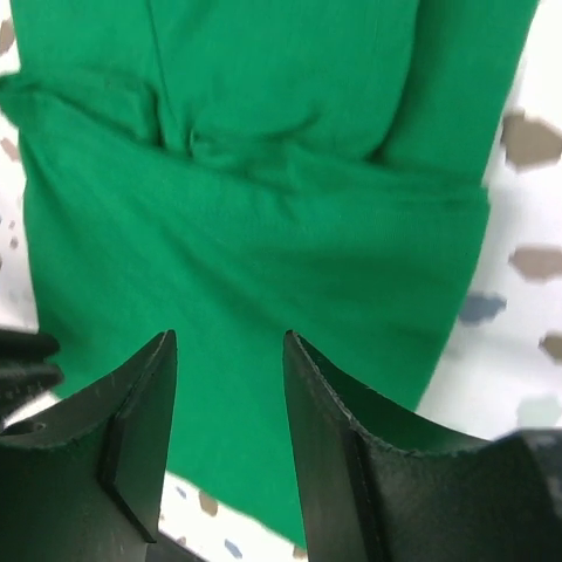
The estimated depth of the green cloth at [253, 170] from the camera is 17.5 cm.
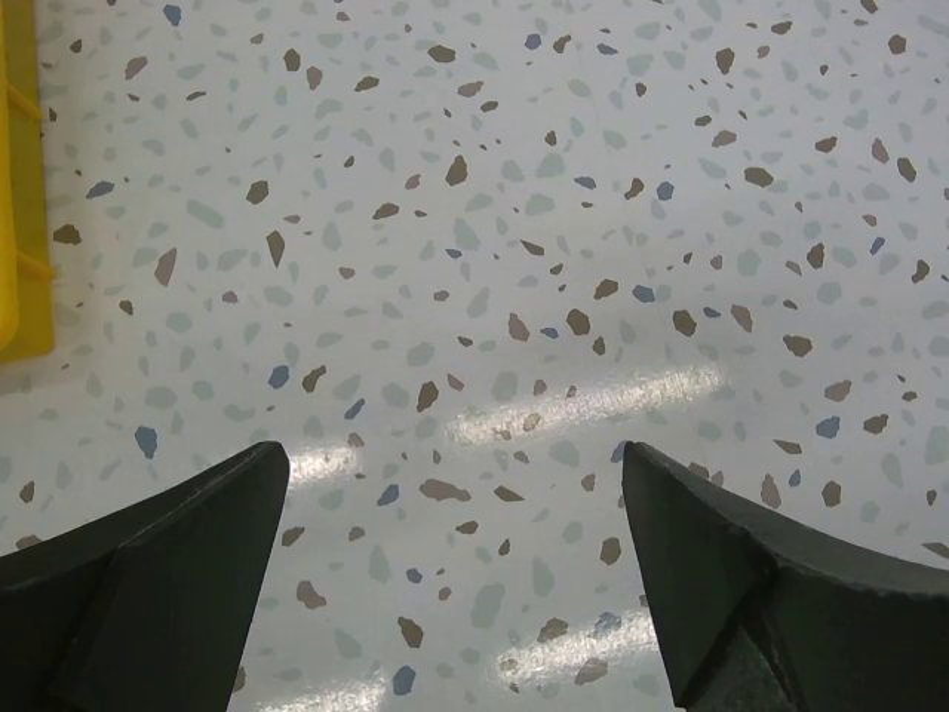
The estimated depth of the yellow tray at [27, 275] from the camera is 35.0 cm.
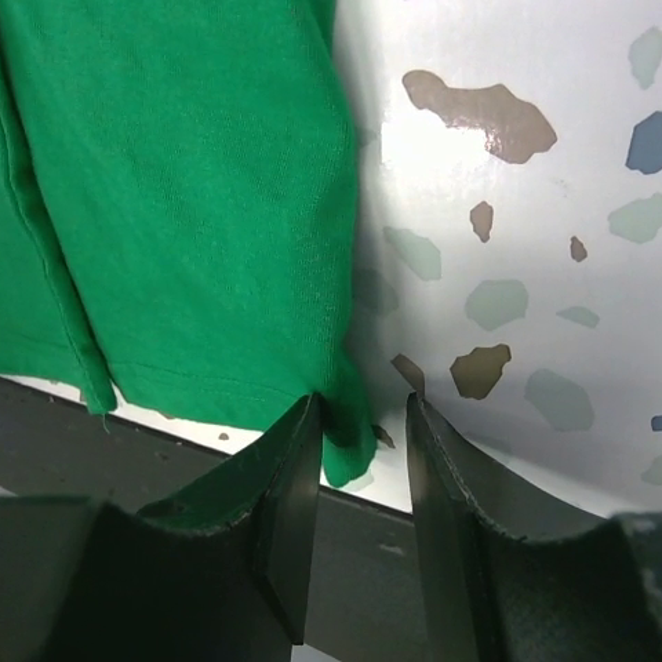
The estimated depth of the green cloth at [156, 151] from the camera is 13.8 cm.
